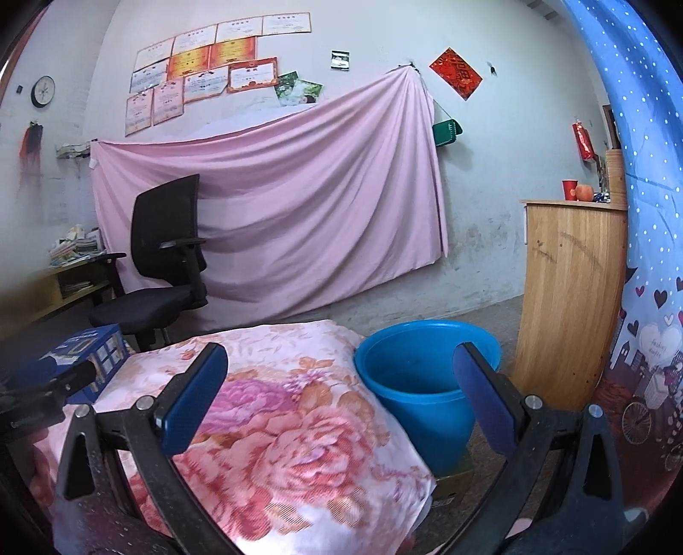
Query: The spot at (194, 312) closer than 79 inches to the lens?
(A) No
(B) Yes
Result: B
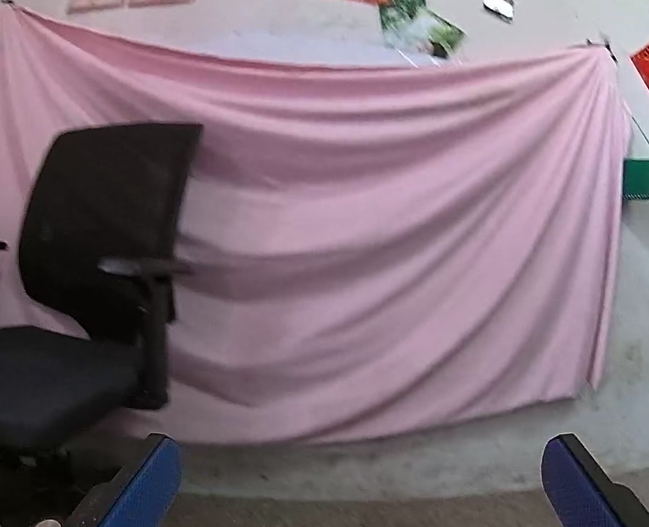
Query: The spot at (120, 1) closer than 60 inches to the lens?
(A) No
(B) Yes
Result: B
